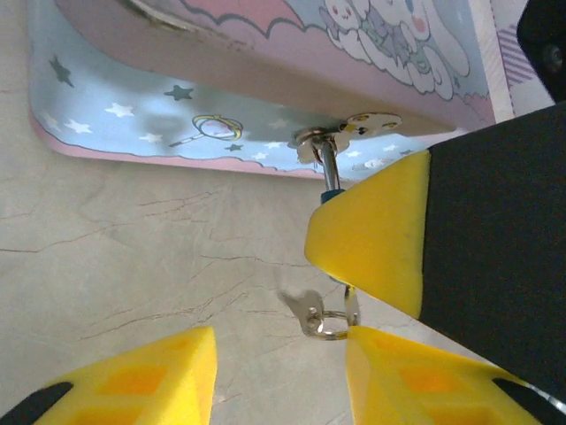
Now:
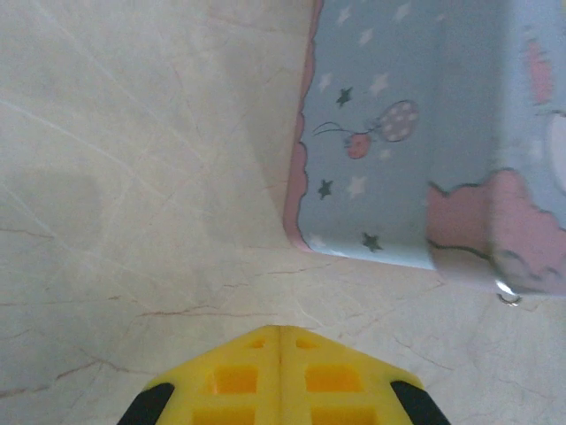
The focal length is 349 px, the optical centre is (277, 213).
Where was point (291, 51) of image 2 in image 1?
out of view
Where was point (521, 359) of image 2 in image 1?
[258, 223]
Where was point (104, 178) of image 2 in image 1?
out of view
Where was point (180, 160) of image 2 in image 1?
out of view
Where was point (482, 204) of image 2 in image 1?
out of view
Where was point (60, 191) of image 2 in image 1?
out of view
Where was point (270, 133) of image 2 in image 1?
out of view
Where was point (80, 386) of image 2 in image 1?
out of view
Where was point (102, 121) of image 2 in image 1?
out of view
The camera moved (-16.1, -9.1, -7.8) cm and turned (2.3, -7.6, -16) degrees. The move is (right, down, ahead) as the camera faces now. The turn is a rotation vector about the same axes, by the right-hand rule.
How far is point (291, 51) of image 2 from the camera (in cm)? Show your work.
In image 1: out of view, so can't triangulate
Depth by eye ≈ 13.2 cm
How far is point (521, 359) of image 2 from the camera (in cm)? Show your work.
In image 1: (258, 223)
Lens distortion: small
Without the rotation = (258, 223) rotated by (-2.3, 7.6, 16) degrees = (300, 238)
Shift in x = 300 - 521 = -221 px
Pixels from centre = 300 - 277 = 23 px
Depth = (focal length * move right - pixels from centre * move ahead) / shift = (349 * (-16.1) - 23 * (-7.8)) / (-221) = (-5618.9 - (-179.4)) / (-221) = -5439.5 / (-221) = 24.6 cm
